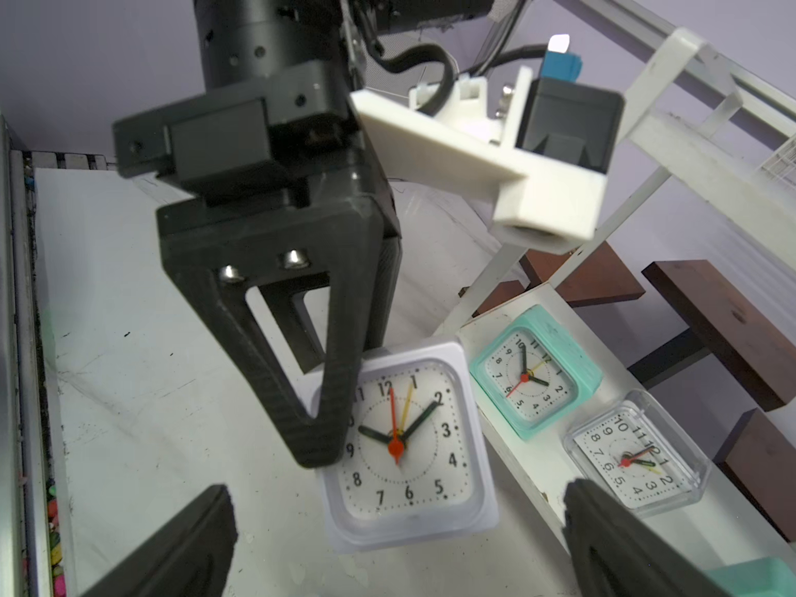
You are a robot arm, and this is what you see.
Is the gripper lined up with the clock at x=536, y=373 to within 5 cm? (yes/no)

no

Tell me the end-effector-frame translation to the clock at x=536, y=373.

right by 8.8 cm / down by 5.1 cm / forward by 12.1 cm

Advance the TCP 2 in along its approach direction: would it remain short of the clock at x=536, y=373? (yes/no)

yes

